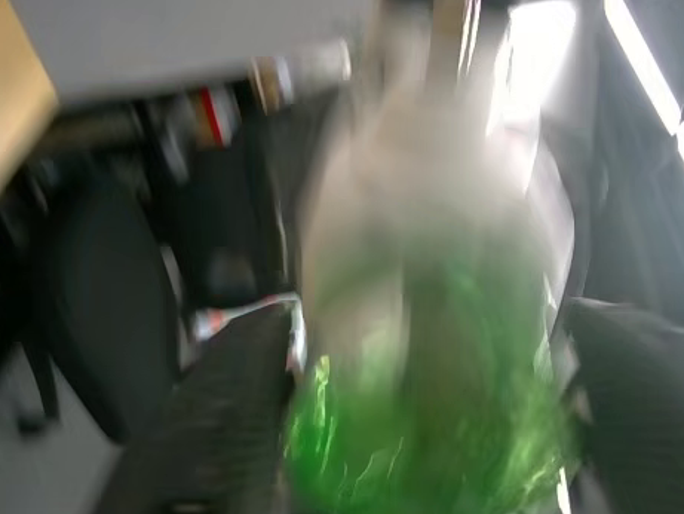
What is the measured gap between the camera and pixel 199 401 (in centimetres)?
7.6

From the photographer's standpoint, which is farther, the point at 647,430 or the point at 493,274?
the point at 493,274

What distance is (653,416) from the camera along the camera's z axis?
0.225ft

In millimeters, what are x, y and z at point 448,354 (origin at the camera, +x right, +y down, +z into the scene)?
(16, 15, 90)

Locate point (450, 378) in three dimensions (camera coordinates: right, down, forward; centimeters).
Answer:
(1.6, 1.8, 8.8)

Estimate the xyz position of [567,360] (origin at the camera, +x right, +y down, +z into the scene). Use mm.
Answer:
(35, 16, 88)

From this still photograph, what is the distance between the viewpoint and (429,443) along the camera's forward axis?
3.34 inches

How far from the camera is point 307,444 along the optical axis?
3.28 inches

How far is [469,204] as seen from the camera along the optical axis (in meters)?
0.097

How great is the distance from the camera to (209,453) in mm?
67

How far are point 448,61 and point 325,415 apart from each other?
2.57 inches

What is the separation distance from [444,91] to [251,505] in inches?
2.91

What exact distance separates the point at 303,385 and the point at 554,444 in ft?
0.125

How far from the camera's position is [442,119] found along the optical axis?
0.102m

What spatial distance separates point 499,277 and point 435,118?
31 mm

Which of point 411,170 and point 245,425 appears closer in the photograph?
point 245,425

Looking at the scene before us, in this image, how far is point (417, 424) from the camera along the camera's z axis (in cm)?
8.6

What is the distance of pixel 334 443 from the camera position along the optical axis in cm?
8.3

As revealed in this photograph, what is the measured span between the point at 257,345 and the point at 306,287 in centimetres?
1.8

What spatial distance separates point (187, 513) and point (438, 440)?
38mm
